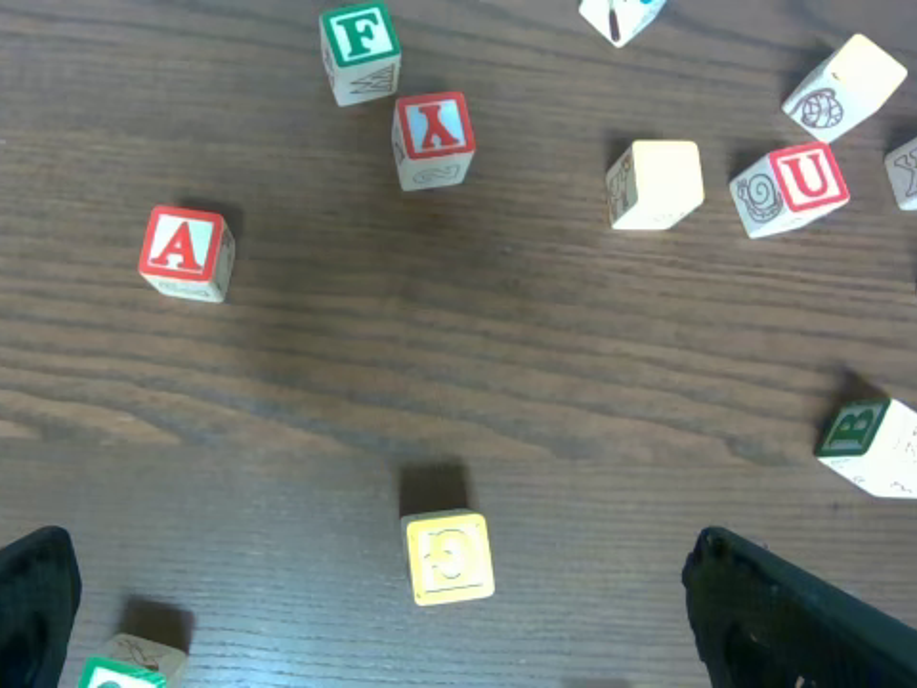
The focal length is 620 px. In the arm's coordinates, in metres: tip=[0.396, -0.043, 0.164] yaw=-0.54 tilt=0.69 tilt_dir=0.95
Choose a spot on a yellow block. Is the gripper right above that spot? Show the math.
Yellow block: pixel (447, 560)
Spot straight below the gripper: (346, 517)
Gap right in the picture ≈ 0.037 m
Gap up in the picture ≈ -0.014 m
Picture right, in the arm's axes = (cos(yaw), sin(yaw)) = (cos(-0.54), sin(-0.54)) = (0.858, -0.514)
Picture up, in the arm's axes = (-sin(yaw), cos(yaw)) = (0.514, 0.858)
Move = gap right × picture right + gap up × picture up = 0.037 × (0.858, -0.514) + (-0.014) × (0.514, 0.858) = (0.025, -0.031) m
New position = tip + move = (0.396, -0.043) + (0.025, -0.031) = (0.421, -0.074) m
Distance to move = √(0.025² + (-0.031)²) = 0.040 m
Lined up (within 0.02 m)? 0.040 ≥ 0.02, so no
